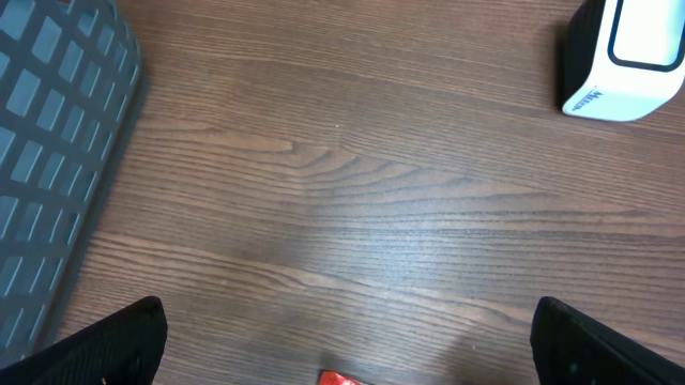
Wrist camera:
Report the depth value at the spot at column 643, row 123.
38.5 cm
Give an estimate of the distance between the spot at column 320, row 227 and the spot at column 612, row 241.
29.9 cm
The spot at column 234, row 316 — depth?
31.5 cm
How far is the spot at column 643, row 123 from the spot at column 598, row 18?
13.9 cm
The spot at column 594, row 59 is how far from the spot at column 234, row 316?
41.4 cm
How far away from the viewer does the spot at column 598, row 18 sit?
33.0 cm
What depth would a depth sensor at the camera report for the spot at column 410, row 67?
38.3 cm
